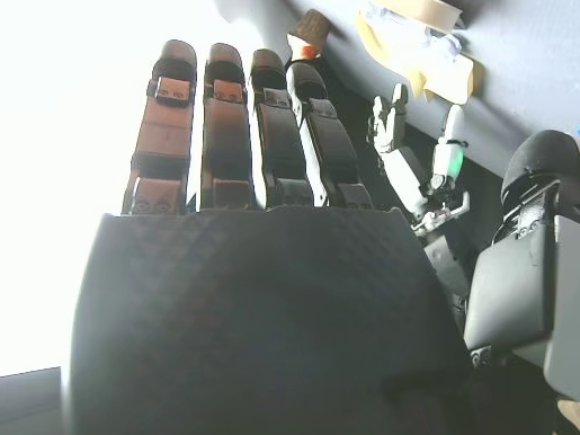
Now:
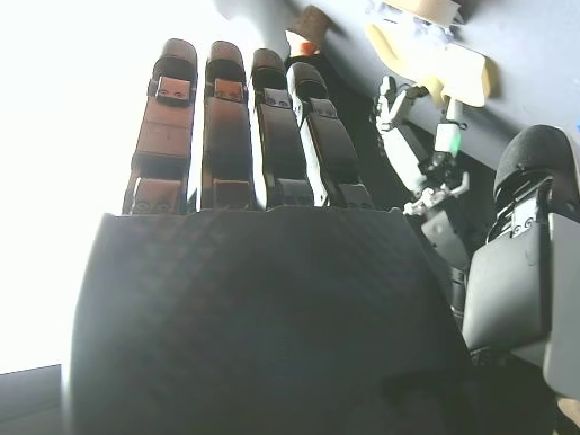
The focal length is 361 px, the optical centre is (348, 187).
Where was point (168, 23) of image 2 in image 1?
[170, 26]
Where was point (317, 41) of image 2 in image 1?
[318, 44]
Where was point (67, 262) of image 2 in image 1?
[67, 264]
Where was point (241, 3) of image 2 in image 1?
[243, 6]
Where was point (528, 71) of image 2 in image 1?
[529, 76]
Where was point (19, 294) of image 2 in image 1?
[20, 297]
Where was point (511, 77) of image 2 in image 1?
[511, 82]
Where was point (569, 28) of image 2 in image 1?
[570, 34]
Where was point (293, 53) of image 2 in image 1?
[294, 57]
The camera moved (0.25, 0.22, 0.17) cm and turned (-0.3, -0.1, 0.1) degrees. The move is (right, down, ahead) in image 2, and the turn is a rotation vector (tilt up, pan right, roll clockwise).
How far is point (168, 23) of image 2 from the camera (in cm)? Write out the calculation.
Match in image 1: (170, 26)
Lens distortion: too large to triangulate
Depth by eye ≈ 54.8 cm
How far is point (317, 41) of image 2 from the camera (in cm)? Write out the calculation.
Match in image 1: (318, 44)
Lens distortion: small
With the camera's turn undone = (318, 44) rotated by (0.3, 0.1, -0.1) degrees = (318, 42)
Disparity in x = 318 − 317 = 1 px, too small to triangulate
Depth by eye ≈ 59.0 cm
